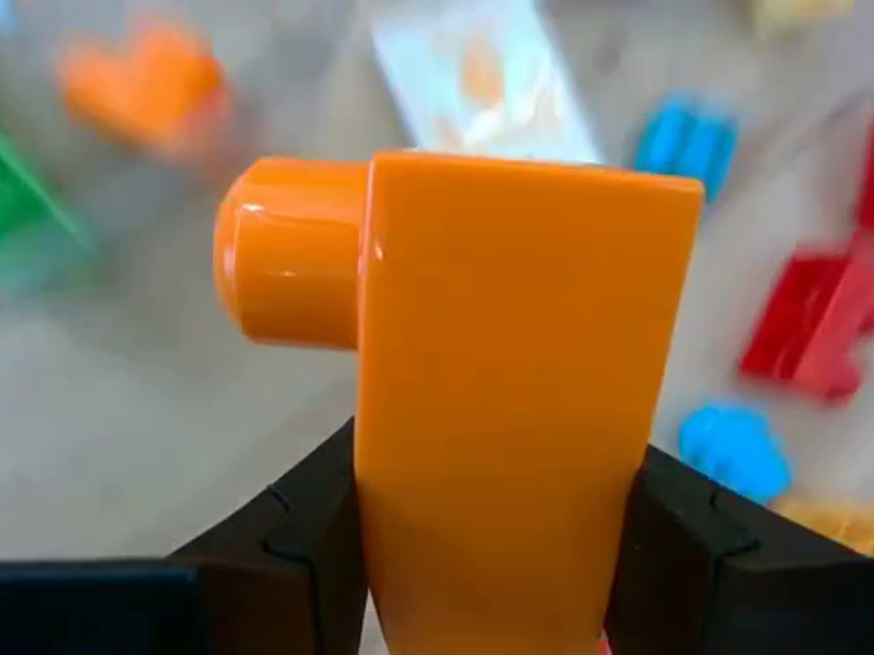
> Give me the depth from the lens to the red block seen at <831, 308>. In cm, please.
23.1
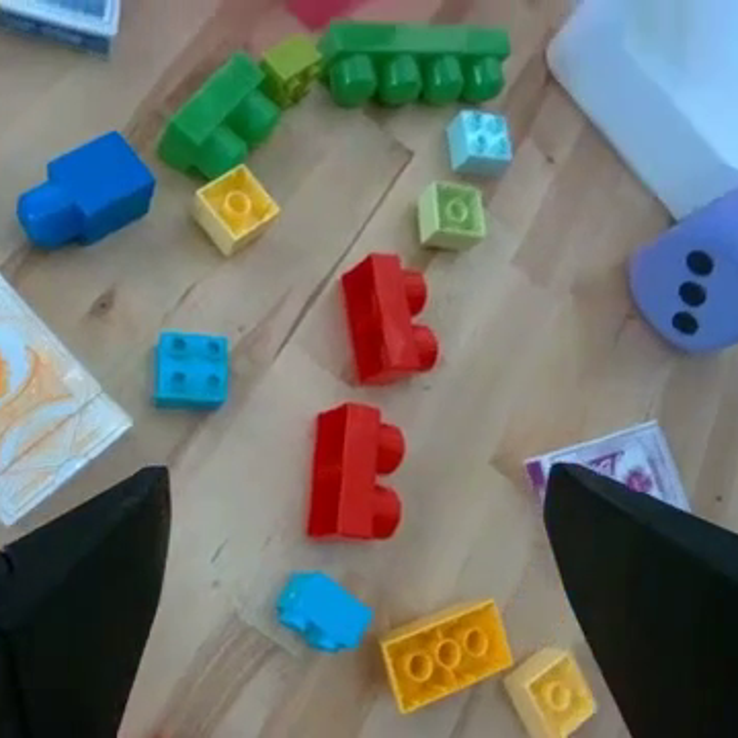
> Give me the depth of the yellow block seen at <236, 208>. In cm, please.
34.2
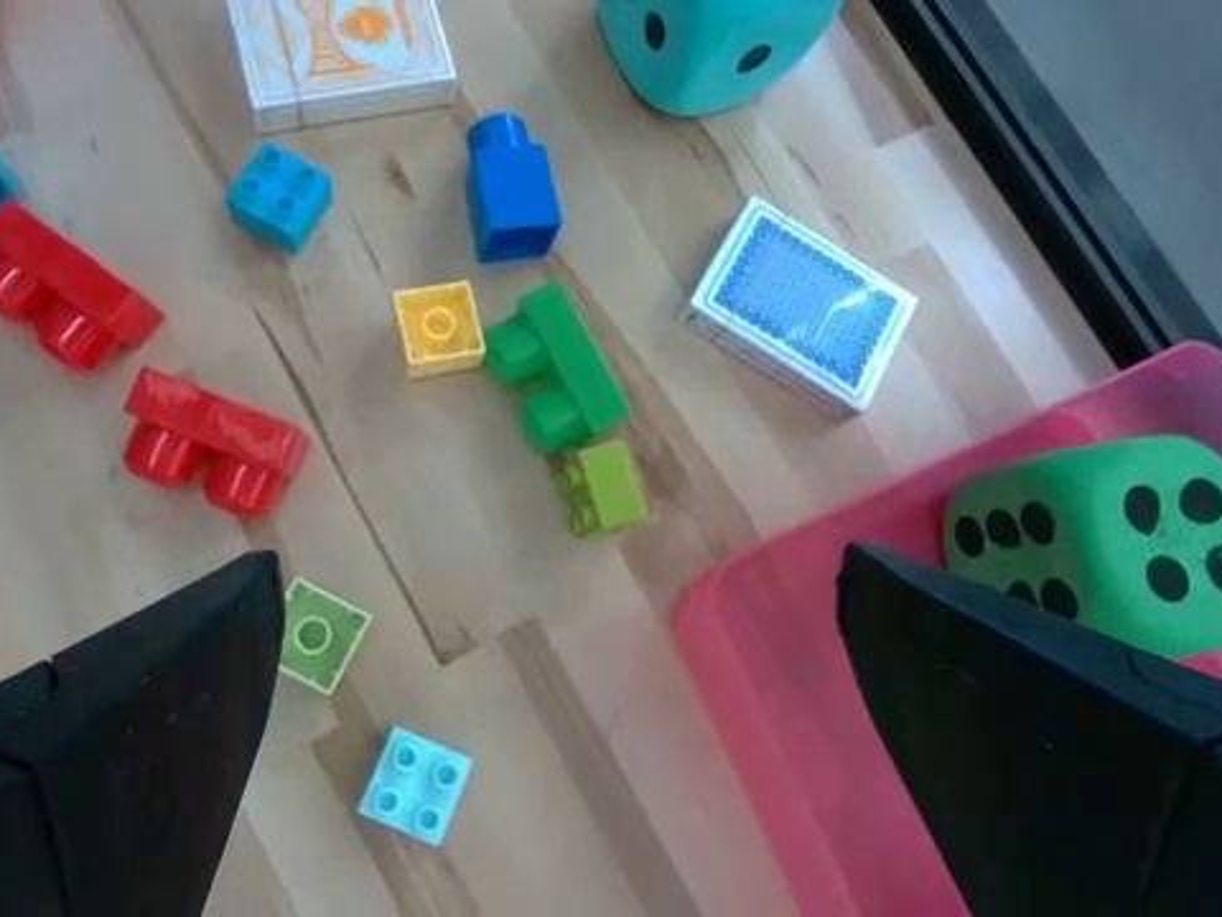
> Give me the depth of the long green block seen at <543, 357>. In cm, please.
34.0
